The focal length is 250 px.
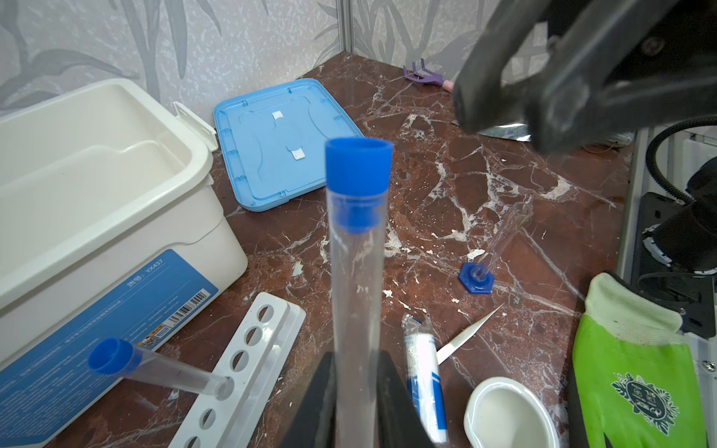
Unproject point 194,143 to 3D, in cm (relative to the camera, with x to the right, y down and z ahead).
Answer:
(-14.0, -6.4, 21.7)

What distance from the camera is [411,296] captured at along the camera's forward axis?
312mm

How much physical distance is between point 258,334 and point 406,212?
9.89 inches

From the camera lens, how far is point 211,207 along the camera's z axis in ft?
0.79

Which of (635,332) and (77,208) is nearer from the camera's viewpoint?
(635,332)

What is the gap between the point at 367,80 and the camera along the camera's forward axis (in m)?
0.64

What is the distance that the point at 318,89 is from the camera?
596 millimetres

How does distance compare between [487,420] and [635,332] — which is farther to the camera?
[635,332]

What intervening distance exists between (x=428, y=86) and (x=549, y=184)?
1.145 ft

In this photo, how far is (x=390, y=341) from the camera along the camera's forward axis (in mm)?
284

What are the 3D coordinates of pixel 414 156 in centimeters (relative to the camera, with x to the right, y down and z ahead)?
(10.5, -11.3, 46.2)

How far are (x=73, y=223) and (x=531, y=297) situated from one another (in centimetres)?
58.2

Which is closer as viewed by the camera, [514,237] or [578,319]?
[578,319]

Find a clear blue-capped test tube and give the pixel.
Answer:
(357, 240)

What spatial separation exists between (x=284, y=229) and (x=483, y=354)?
29.6 cm

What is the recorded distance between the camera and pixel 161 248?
0.716 ft

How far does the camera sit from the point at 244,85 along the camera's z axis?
592 mm

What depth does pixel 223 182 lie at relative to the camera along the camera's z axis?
1.448 ft
